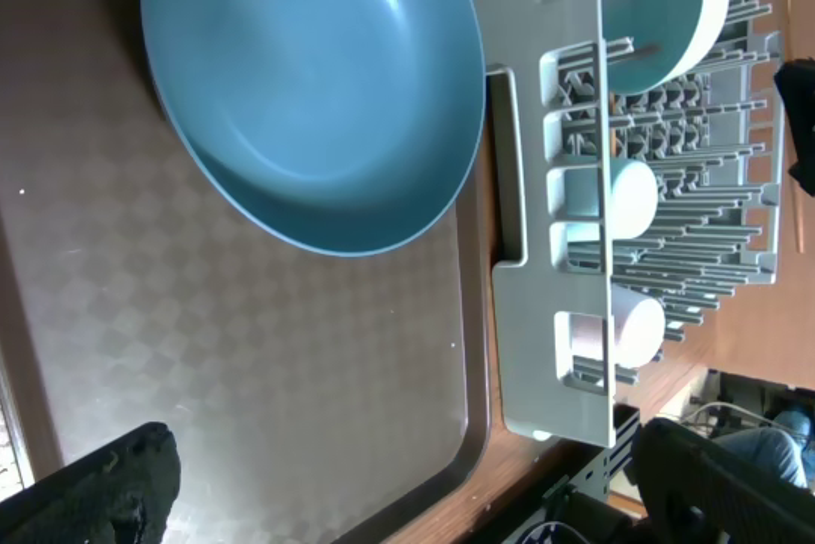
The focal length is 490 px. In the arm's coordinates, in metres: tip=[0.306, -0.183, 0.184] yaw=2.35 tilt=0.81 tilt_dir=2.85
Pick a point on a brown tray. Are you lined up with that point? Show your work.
Brown tray: pixel (264, 395)
Going straight down, the gripper lands at: (133, 311)
Gap right in the picture ≈ 0.068 m
Gap up in the picture ≈ -0.057 m
Picture right, in the arm's axes = (cos(yaw), sin(yaw)) = (cos(2.35), sin(2.35)) = (-0.703, 0.711)
Picture up, in the arm's axes = (-sin(yaw), cos(yaw)) = (-0.711, -0.703)
Move = gap right · picture right + gap up · picture up = 0.068 · (-0.703, 0.711) + (-0.057) · (-0.711, -0.703) = (-0.007, 0.088) m
Target = tip + move = (0.306, -0.183) + (-0.007, 0.088) = (0.299, -0.095) m
Distance to move = √((-0.007)² + 0.088²) = 0.088 m
Lined up (within 0.02 m)? 0.088 ≥ 0.02, so no
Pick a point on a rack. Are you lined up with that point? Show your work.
Rack: pixel (550, 304)
Going straight down, the gripper lands at: (133, 311)
Gap right in the picture ≈ 0.284 m
Gap up in the picture ≈ -0.019 m
Picture right, in the arm's axes = (cos(yaw), sin(yaw)) = (cos(2.35), sin(2.35)) = (-0.703, 0.711)
Picture up, in the arm's axes = (-sin(yaw), cos(yaw)) = (-0.711, -0.703)
Move = gap right · picture right + gap up · picture up = 0.284 · (-0.703, 0.711) + (-0.019) · (-0.711, -0.703) = (-0.186, 0.215) m
Target = tip + move = (0.306, -0.183) + (-0.186, 0.215) = (0.120, 0.032) m
Distance to move = √((-0.186)² + 0.215²) = 0.284 m
Lined up (within 0.02 m)? 0.284 ≥ 0.02, so no
